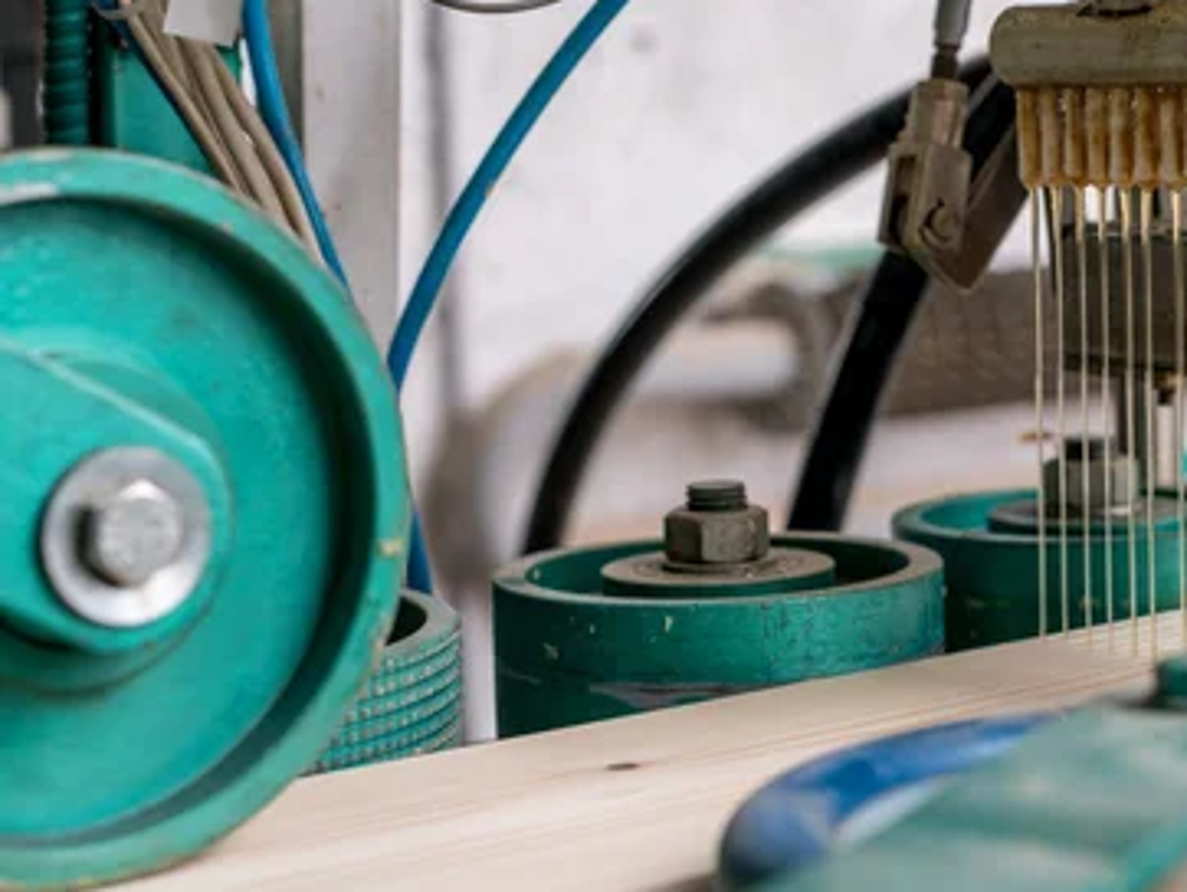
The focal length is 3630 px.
Distance of the black rubber hose seen at (696, 286) from the lens? Give it in m.

roughly 1.31 meters

Does a 0.03 meters opening suffice to grasp the black rubber hose seen at (696, 286) across its width? Answer yes or no.

yes

